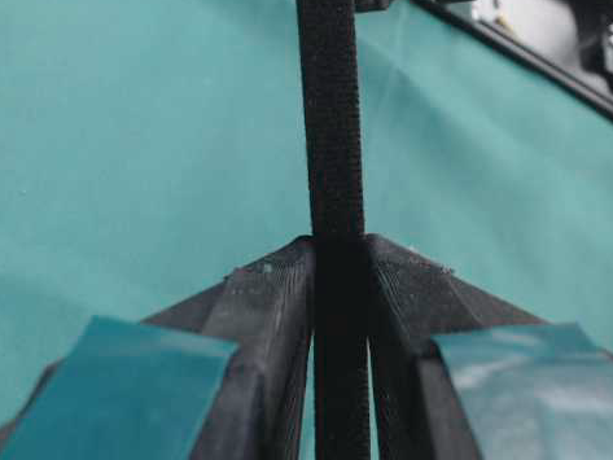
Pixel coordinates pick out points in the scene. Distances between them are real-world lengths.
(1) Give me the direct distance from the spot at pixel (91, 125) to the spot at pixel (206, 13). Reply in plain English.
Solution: Best guess: 12.3cm.
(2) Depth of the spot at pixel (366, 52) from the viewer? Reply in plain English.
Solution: Depth: 54.0cm.
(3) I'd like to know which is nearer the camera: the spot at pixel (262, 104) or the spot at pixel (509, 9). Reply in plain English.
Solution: Pretty sure it's the spot at pixel (262, 104).
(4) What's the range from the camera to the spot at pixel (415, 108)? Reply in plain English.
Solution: Approximately 53.7cm.
